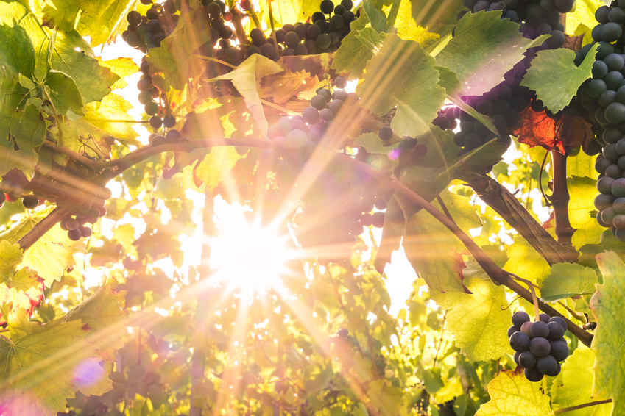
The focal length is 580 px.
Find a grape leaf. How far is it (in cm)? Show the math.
Pixel: (484, 51)
Opposite edges: (453, 71), (518, 26)
Size in pixels = √((518 - 453)² + (71 - 26)²) = 79 px
Real size ≈ 9.1 cm
Depth = focal length × real size / size in pixels = 580 × 9.1 / 79 = 66.8 cm
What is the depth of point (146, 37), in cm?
80.5
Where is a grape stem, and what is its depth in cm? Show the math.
Pixel: (347, 160)
Opposite edges: (104, 165), (590, 336)
Size in pixels = √((590 - 104)² + (336 - 165)²) = 515 px
Real size ≈ 60.0 cm
Depth = focal length × real size / size in pixels = 580 × 60.0 / 515 = 67.6 cm
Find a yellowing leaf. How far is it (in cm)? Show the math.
Pixel: (403, 86)
Opposite edges: (386, 35), (419, 134)
Size in pixels = √((419 - 386)² + (134 - 35)²) = 104 px
Real size ≈ 10.9 cm
Depth = focal length × real size / size in pixels = 580 × 10.9 / 104 = 60.8 cm
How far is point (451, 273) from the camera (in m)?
0.698
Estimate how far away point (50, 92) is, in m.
0.705
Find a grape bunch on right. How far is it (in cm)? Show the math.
Pixel: (538, 345)
Opposite edges: (526, 313), (548, 375)
Size in pixels = √((548 - 526)² + (375 - 313)²) = 66 px
Real size ≈ 7.1 cm
Depth = focal length × real size / size in pixels = 580 × 7.1 / 66 = 62.4 cm
